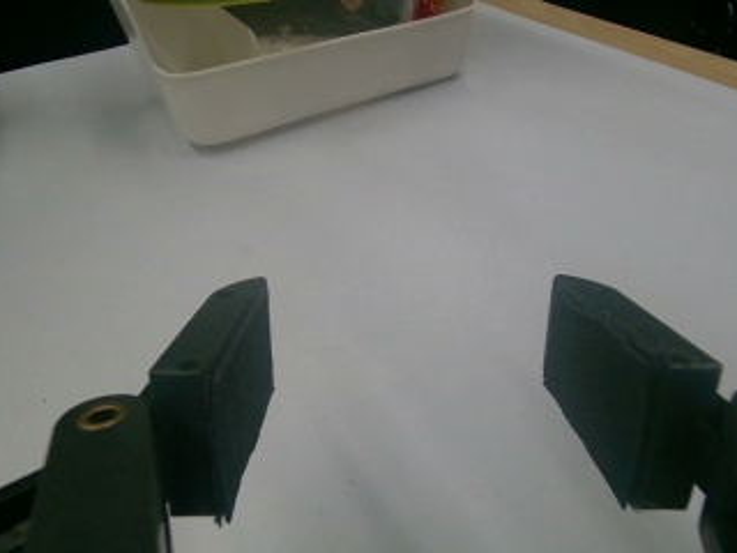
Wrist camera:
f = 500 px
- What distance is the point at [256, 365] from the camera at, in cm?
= 8.7
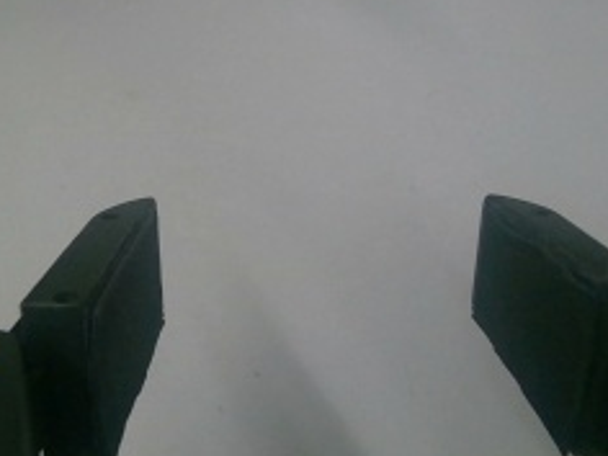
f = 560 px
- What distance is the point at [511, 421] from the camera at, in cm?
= 14.9
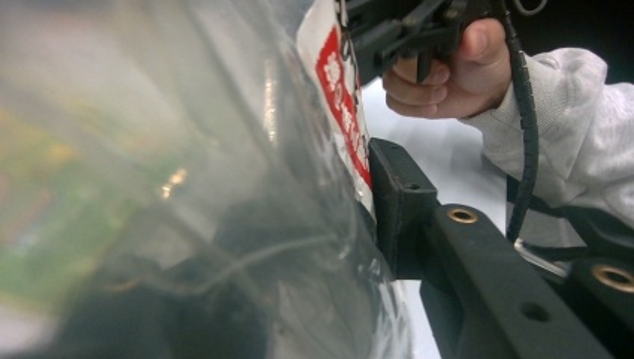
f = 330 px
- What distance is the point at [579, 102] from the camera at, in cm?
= 25.4
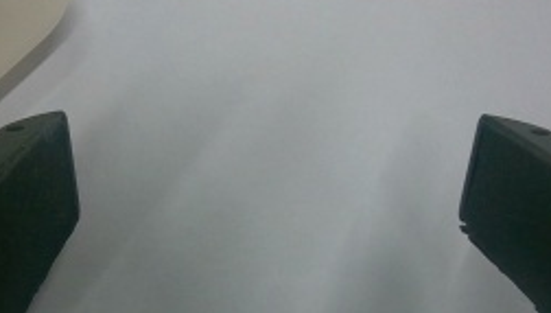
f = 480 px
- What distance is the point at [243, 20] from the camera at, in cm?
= 15.1
